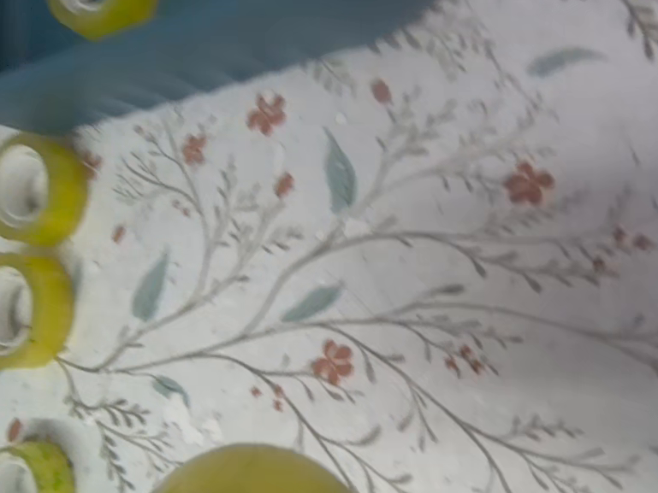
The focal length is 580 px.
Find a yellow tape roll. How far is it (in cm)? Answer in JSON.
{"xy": [19, 309], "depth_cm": 27.6}
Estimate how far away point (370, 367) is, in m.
0.205
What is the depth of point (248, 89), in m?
0.237
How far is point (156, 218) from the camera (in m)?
0.250
